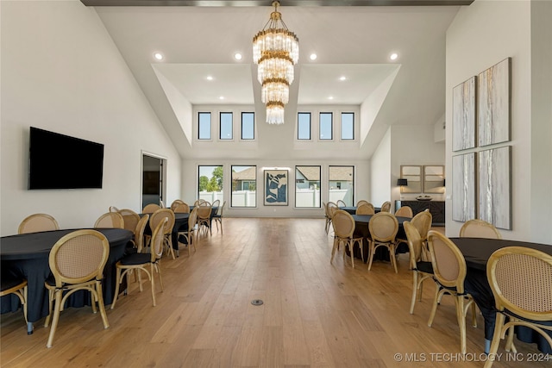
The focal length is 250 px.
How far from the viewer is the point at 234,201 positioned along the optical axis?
36.3 feet

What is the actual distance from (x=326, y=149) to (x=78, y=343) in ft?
31.0

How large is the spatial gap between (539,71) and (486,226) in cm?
218

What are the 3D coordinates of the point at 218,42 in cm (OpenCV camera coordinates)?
(-133, -329, 586)

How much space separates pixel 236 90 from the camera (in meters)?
8.70

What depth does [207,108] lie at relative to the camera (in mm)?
10367

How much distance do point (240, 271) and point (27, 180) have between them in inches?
136

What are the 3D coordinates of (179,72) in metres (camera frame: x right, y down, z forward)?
(-2.84, -3.29, 7.44)

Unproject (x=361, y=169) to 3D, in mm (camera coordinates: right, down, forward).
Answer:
(3700, -632, 10852)

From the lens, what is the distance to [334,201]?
11.1 m

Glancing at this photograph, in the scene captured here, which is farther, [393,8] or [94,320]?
[393,8]

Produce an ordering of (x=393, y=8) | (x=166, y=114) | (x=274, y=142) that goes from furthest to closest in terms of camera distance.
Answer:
(x=274, y=142) → (x=166, y=114) → (x=393, y=8)

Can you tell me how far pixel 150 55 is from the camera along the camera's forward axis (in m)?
6.23

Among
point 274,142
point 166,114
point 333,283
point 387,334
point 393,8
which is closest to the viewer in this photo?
point 387,334

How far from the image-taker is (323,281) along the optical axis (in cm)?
363

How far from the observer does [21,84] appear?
3.61 meters

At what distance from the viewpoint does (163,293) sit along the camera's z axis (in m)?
3.21

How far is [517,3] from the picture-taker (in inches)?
137

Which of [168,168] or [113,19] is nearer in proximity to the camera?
[113,19]

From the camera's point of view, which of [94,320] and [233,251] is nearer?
[94,320]

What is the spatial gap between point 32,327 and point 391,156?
9.47 meters

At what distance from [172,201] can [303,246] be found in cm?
614

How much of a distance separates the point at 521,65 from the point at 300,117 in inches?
294
